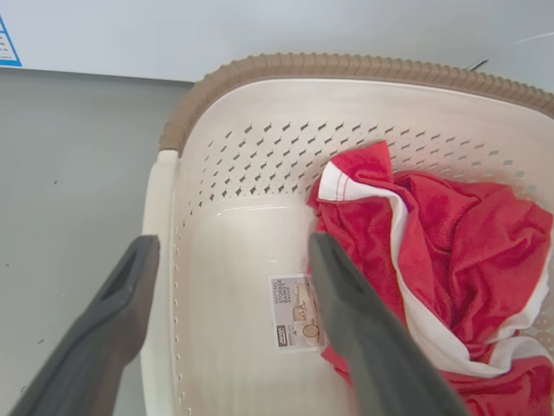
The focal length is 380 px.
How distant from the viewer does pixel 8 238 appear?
0.25 metres

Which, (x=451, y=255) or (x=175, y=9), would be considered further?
(x=451, y=255)

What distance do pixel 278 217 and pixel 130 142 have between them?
13.4cm

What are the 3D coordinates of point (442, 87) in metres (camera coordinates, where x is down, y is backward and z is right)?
(-0.073, -0.231, 0.098)

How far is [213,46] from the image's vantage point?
0.24 metres

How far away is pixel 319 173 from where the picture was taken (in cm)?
28.8

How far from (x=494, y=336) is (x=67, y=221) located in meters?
0.30

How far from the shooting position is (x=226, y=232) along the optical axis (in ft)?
0.96

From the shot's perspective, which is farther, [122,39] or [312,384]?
[312,384]

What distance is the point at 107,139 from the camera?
285mm

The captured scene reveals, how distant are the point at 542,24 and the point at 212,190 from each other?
0.25m

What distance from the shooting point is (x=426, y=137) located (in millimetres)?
269

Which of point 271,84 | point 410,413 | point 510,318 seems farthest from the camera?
point 510,318

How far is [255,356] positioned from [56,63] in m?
0.25

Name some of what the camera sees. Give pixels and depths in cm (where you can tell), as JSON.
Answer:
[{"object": "handle", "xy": [162, 293]}, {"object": "basket", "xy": [225, 385], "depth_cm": 26.4}]

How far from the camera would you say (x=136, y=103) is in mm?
298

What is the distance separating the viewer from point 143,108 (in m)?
0.30

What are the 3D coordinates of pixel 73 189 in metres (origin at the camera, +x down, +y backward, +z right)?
(-0.014, -0.268, -0.153)
